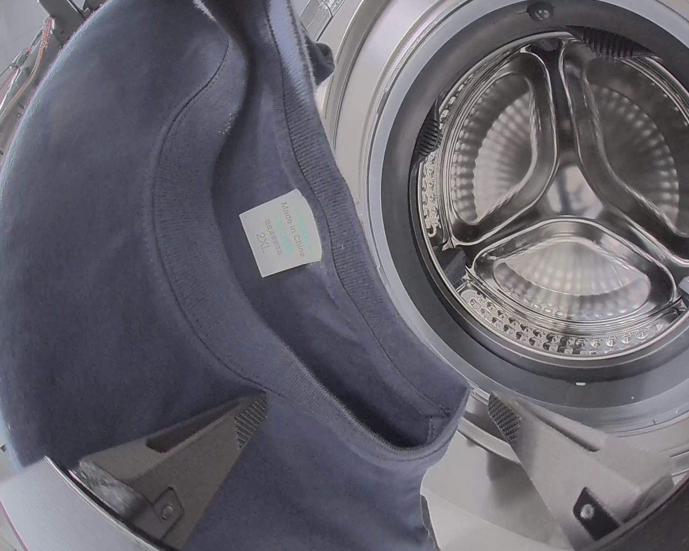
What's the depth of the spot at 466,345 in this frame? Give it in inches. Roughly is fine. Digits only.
9
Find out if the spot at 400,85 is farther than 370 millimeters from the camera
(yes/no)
No.
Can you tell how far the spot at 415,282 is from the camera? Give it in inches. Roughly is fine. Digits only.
10
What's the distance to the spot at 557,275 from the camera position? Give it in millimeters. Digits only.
318
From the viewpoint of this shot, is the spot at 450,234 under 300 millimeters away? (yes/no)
No.
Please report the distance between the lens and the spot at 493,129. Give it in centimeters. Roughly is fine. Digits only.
34
